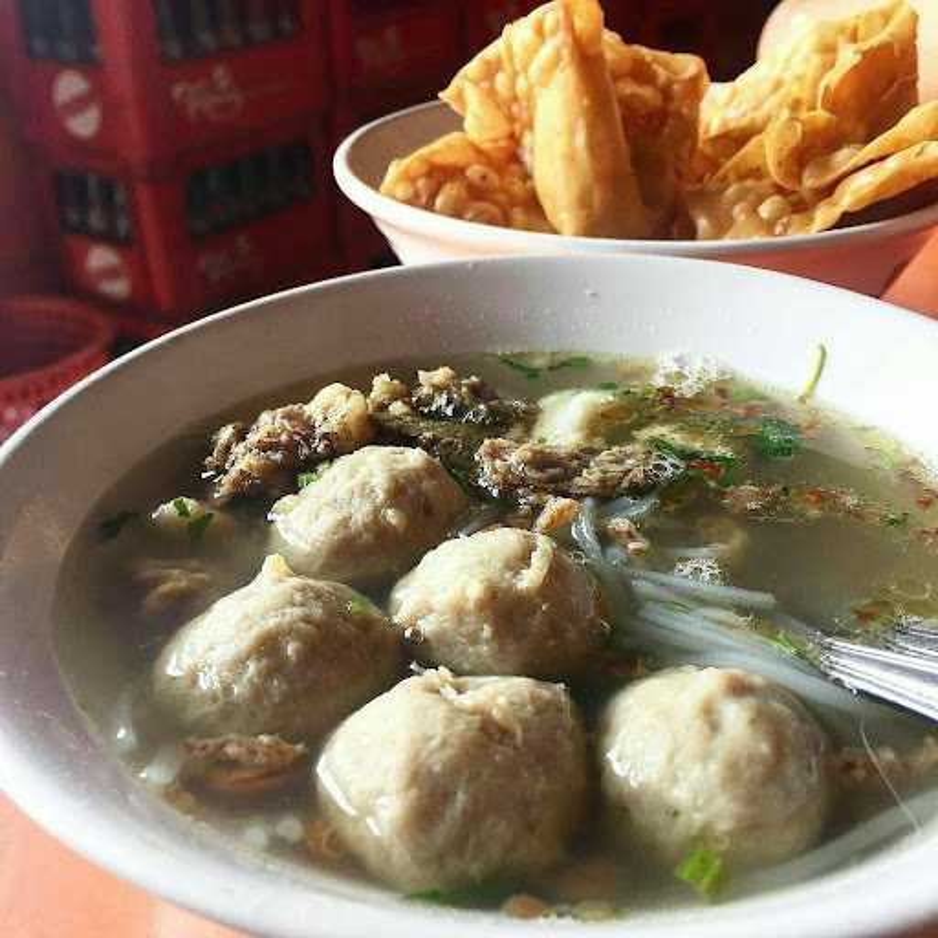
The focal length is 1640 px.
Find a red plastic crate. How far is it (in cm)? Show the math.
Pixel: (196, 224)
Edges: (61, 242), (332, 202)
Size in the image = √((332 − 61)² + (242 − 202)²) = 274 px
Real size ≈ 42.7 cm
Depth = focal length × real size / size in the image = 1640 × 42.7 / 274 = 255.6 cm
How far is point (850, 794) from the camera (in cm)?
105.9
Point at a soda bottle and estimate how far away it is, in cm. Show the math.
Pixel: (99, 206)
Edges: (96, 173), (101, 237)
Size in the image = √((101 − 96)² + (237 − 173)²) = 64 px
Real size ≈ 9.8 cm
Depth = focal length × real size / size in the image = 1640 × 9.8 / 64 = 251.1 cm
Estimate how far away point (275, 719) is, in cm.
109.4
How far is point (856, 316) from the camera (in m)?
1.406
